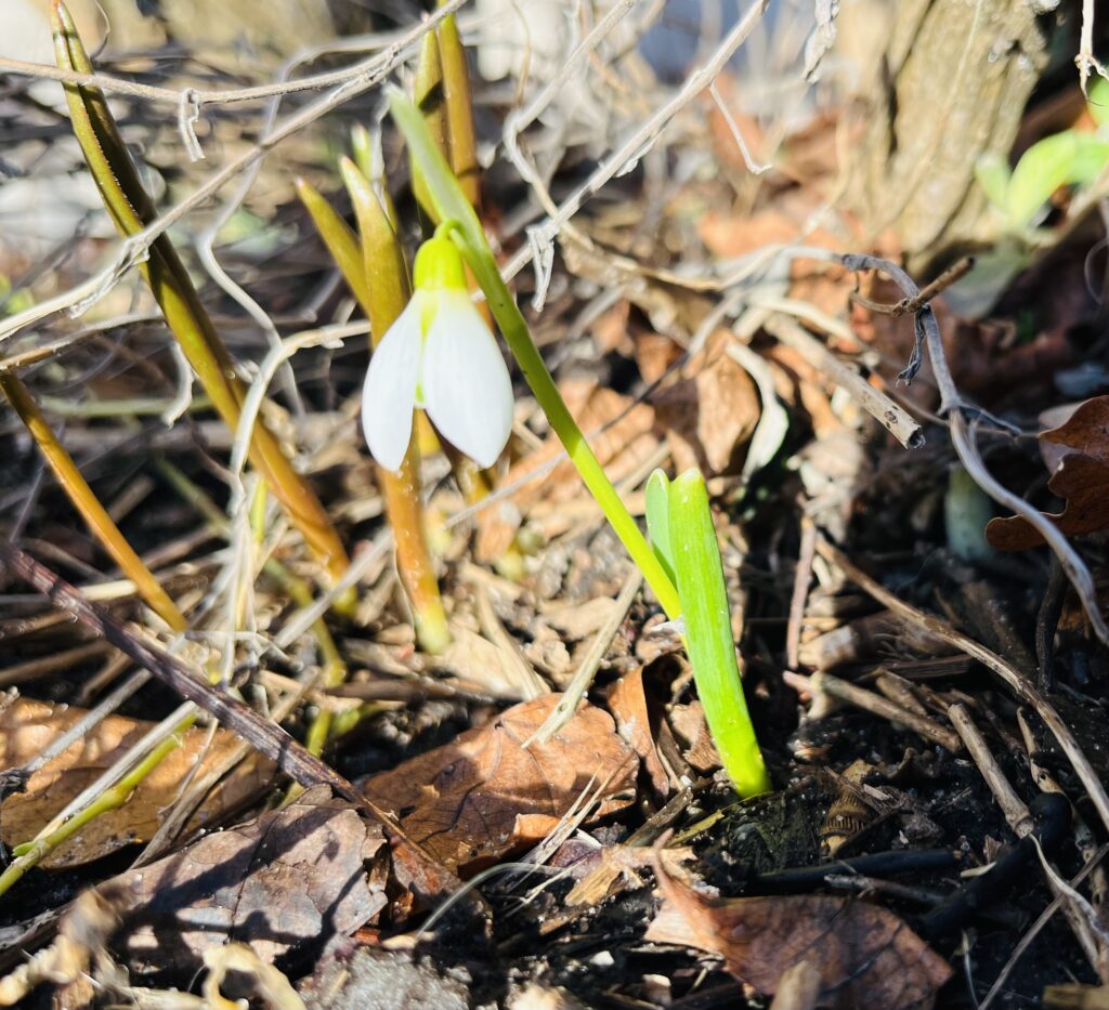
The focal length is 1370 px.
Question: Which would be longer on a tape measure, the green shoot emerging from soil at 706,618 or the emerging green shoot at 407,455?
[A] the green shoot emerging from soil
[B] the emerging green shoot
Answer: B

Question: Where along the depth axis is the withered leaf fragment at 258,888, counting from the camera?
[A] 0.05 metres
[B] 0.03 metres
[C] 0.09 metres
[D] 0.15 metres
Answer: D

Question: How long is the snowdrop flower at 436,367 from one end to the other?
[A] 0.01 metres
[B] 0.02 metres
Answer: B

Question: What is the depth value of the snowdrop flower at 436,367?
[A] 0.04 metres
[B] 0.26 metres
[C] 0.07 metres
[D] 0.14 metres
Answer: D

